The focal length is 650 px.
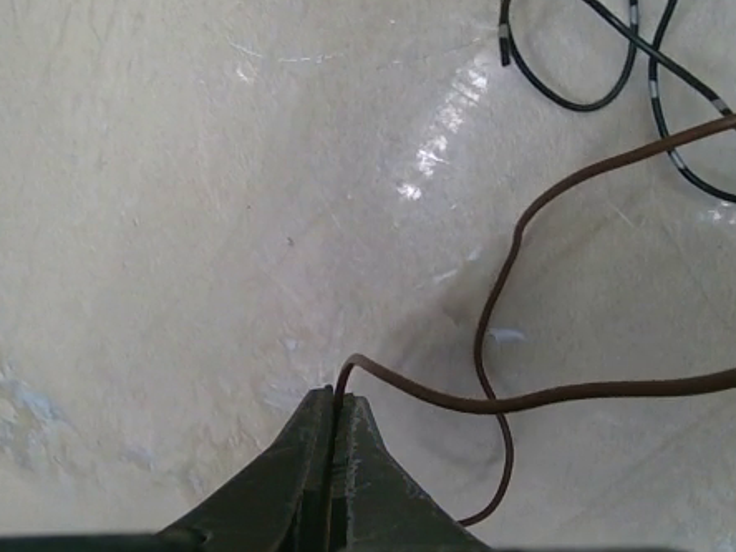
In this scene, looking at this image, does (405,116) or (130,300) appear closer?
(405,116)

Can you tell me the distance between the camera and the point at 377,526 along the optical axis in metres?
0.074

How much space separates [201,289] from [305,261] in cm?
3.6

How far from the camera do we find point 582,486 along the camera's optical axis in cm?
15.6

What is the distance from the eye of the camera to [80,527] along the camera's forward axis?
0.807ft

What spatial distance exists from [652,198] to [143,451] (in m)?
0.175

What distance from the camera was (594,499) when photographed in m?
0.156

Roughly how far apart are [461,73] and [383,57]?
17mm

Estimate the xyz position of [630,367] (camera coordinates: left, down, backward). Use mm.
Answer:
(-58, 20, -141)

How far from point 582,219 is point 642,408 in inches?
1.80

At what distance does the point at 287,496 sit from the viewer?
8.5cm

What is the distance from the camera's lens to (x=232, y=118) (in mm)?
159

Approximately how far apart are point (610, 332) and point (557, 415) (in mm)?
25

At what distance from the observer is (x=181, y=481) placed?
0.213 meters

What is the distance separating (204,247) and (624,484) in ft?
0.401

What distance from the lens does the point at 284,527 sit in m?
0.074

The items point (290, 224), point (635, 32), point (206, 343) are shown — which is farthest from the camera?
point (206, 343)

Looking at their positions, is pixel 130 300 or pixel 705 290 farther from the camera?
pixel 130 300

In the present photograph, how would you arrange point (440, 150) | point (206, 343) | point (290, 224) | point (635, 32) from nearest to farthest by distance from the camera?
point (635, 32) < point (440, 150) < point (290, 224) < point (206, 343)

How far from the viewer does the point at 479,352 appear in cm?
15.4

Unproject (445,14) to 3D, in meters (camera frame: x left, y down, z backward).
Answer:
(-0.016, -0.053, -0.131)

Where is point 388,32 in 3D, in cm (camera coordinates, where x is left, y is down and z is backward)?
(-0.4, -5.1, -13.7)

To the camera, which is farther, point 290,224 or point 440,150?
point 290,224
